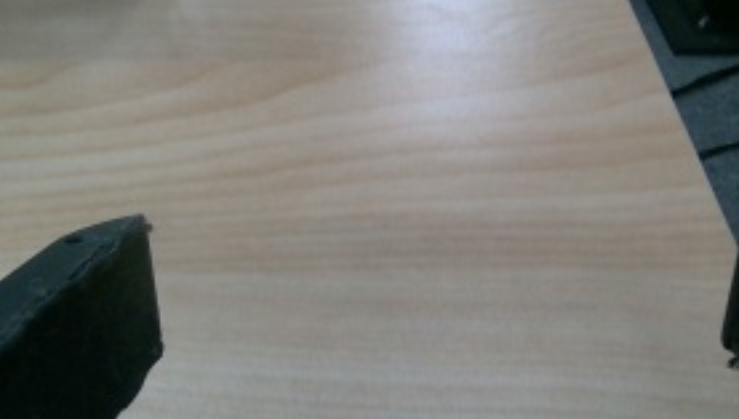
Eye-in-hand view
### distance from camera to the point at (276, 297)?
Depth: 0.141 meters.

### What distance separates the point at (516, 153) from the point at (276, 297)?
About 0.079 meters.

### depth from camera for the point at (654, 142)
About 0.165 meters.

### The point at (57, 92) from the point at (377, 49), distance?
Around 0.110 meters.

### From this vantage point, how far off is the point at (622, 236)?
The camera is 0.146 meters from the point at (622, 236).

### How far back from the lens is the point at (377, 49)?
It's roughly 0.203 meters from the lens.

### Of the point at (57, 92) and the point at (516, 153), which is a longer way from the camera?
The point at (57, 92) sits farther back.

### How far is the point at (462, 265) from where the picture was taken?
I'd estimate 0.144 meters.

